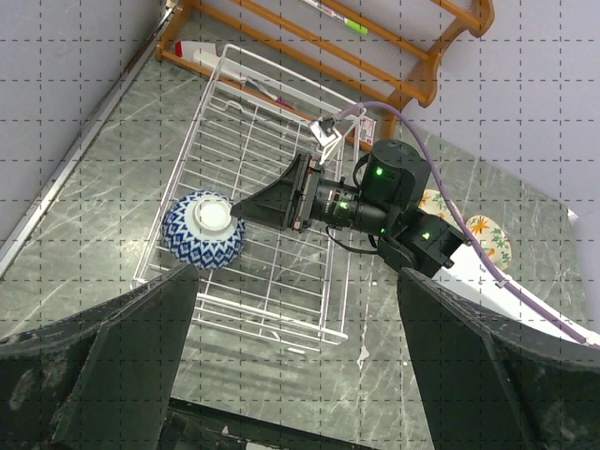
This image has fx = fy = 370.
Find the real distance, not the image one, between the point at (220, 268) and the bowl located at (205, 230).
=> 6.2 centimetres
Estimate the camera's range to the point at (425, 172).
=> 41.5 centimetres
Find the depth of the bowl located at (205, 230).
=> 47.9 centimetres
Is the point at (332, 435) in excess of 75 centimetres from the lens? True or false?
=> false
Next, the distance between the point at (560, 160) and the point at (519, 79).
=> 28.2 centimetres
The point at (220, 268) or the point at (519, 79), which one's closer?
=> the point at (220, 268)
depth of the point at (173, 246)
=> 48.1 centimetres
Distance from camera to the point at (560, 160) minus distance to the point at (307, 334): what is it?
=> 33.3 centimetres
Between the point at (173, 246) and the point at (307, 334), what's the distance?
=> 24.3 centimetres
